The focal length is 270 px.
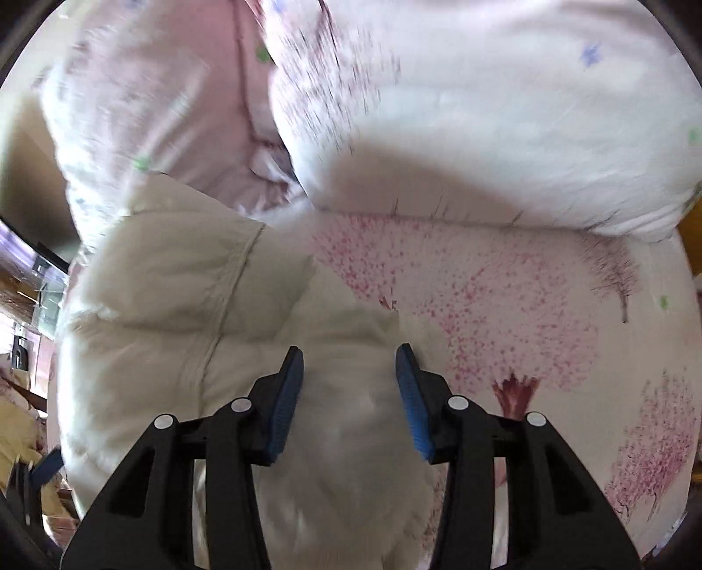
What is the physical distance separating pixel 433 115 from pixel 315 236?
5.36 inches

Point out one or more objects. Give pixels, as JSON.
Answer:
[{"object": "jacket", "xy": [176, 285]}]

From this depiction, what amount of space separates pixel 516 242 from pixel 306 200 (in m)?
0.202

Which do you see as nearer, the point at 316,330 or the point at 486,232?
the point at 316,330

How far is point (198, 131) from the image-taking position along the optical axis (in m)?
0.157

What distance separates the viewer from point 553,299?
0.652 ft

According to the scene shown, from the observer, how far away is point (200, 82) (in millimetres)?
130

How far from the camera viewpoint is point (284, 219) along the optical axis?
8.60 inches

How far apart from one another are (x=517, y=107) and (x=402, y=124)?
5.7cm

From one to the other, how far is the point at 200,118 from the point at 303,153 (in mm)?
88

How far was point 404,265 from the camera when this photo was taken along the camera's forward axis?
20.9 cm

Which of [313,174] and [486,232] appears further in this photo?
[486,232]

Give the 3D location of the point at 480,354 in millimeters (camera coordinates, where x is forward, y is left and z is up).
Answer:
(197, -108, -57)

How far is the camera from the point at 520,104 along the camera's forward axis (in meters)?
0.079

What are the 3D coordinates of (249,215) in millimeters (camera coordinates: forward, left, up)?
(212, 83, 59)

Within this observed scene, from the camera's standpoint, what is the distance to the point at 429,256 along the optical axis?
0.218m

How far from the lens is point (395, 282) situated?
0.665ft

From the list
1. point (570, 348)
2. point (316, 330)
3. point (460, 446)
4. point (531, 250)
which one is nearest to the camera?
point (460, 446)
